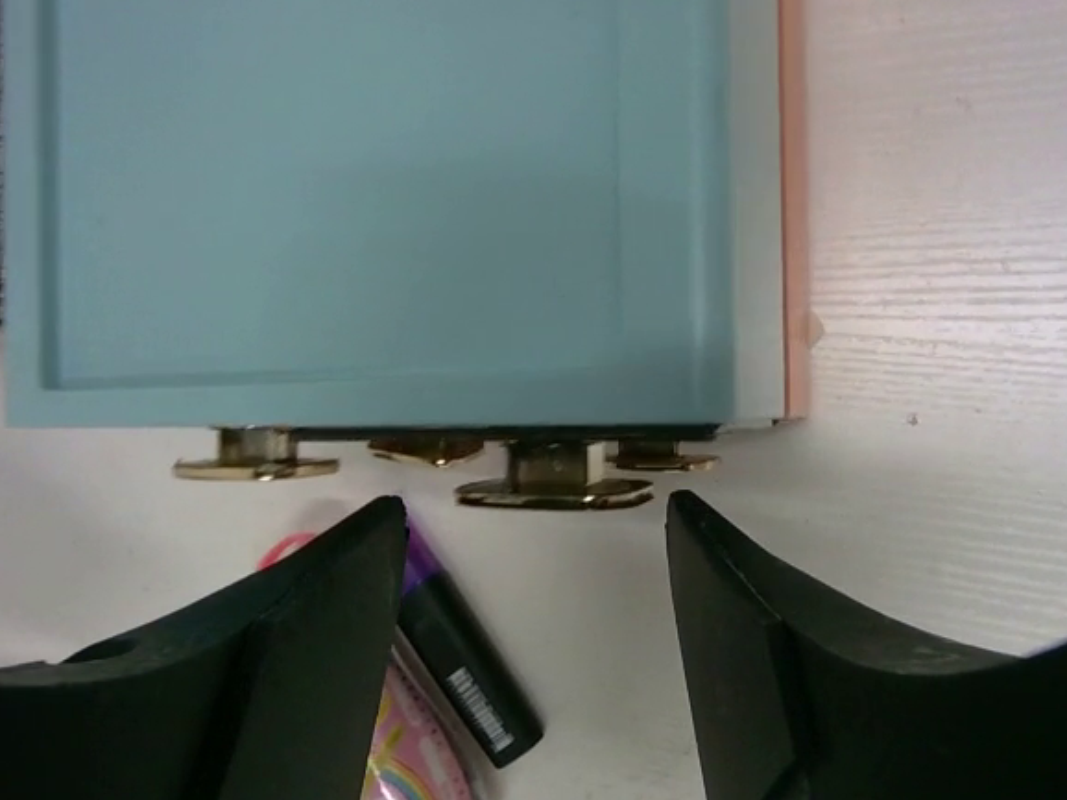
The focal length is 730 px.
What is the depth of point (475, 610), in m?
0.284
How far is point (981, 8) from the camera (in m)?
0.214
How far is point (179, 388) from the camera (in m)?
0.141
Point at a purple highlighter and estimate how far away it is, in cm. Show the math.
Position in the image: (443, 634)
Edges: (425, 665), (482, 628)
Apparent size = √((482 - 425)² + (665 - 628)²) = 68 px
Actual size ≈ 2.5 cm
Distance from the camera = focal length × actual size / apparent size = 730 × 2.5 / 68 = 26.8 cm
